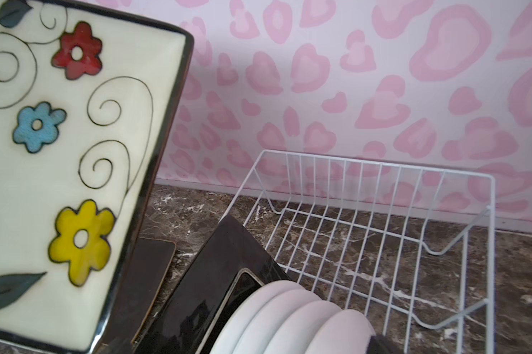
(1) If the fingertips moved straight toward the dish rack seen at (389, 234) and could travel 200mm, would they reach it?
Solution: No
(2) Would a 60mm advance along the gripper axis leave the fingertips short of the level of the dark-backed square plate seen at (222, 294)?
Solution: Yes
(3) Direction check: does moving the dark-backed square plate seen at (222, 294) to the dish rack seen at (389, 234) mean going left or right in the image?
Solution: right
(4) The square flowered plate seen at (17, 164): which way does the dish rack seen at (389, 234) have to move to get there, right or left?
Solution: left
(5) Does the dish rack seen at (389, 234) have to move farther from or closer to the camera to get to the square flowered plate seen at (17, 164)?
Solution: closer
(6) Vertically in the frame, which direction is the dish rack seen at (389, 234) from the dark-backed square plate seen at (222, 294): down or up?
Solution: up
